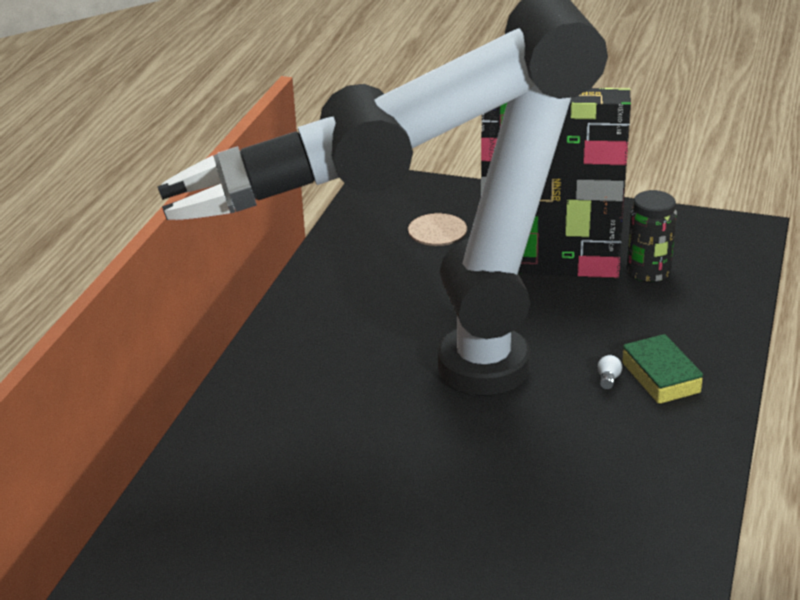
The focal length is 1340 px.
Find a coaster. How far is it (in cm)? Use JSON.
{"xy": [437, 229], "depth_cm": 205.8}
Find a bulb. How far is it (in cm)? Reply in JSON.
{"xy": [609, 370], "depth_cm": 171.7}
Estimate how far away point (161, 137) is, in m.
3.709
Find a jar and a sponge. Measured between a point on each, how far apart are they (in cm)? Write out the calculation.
Jar: at (651, 236), depth ≈ 187.7 cm
Sponge: at (662, 368), depth ≈ 170.7 cm
Difference across the image ≈ 17.7 cm
Depth difference = 187.7 - 170.7 = 17.0 cm
Straight-line distance = √(difference across the image² + depth difference²) = √(17.7² + 17.0²) = 24.5 cm
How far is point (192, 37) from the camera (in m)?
4.288
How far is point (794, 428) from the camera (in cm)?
259.6
